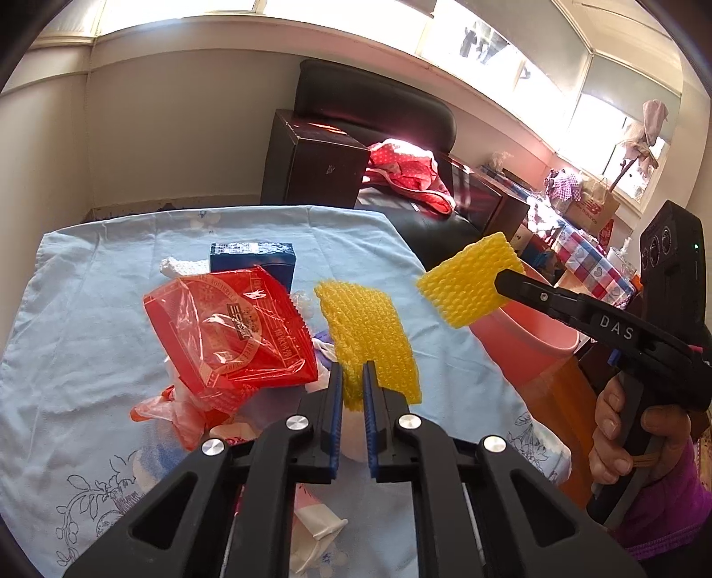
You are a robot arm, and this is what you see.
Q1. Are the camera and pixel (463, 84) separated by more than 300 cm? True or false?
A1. false

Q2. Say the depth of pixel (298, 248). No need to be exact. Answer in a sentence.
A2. From the lens, pixel (298, 248) is about 32 cm away.

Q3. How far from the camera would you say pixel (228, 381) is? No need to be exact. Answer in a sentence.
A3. From the viewpoint of this photo, pixel (228, 381) is 13 cm away.

